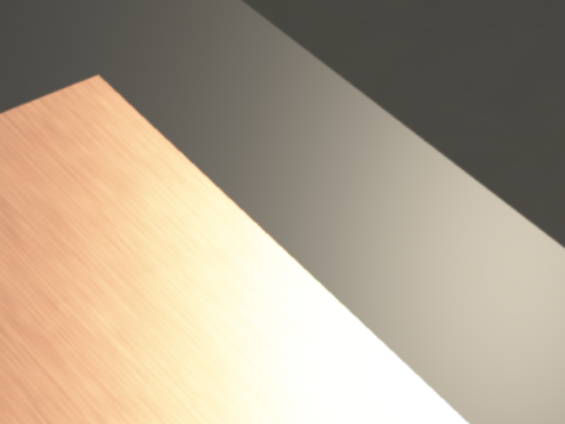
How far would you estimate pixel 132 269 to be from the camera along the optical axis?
802mm

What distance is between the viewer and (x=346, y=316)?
2.580 feet

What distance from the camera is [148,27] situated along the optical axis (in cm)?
92.6

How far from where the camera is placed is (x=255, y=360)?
767mm
